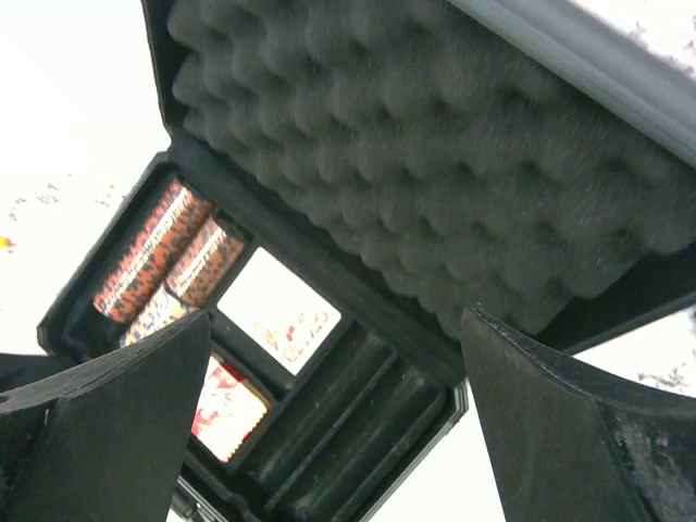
### Could you check which is nearer to the camera, the spot at (108, 485) or the spot at (358, 106)?
the spot at (108, 485)

### Work out how far the spot at (91, 405) is from the camera's viewpoint. Roughly is fine.
3 inches

### Camera-to-spot at (14, 219) range? Roughly is fine.
17 inches

